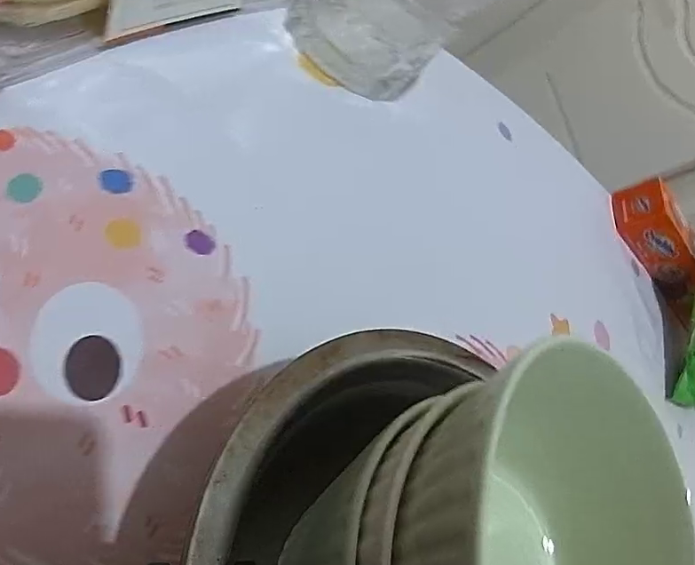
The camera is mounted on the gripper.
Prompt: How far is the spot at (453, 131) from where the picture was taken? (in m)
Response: 0.330 meters.

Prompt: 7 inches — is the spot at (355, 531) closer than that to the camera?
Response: Yep.

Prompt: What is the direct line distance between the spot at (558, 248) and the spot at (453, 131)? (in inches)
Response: 4.2 inches.

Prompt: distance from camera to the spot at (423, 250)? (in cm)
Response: 26.6 centimeters.

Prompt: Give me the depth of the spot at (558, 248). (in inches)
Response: 14.2 inches.

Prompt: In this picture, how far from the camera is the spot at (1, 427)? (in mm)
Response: 130 millimeters.

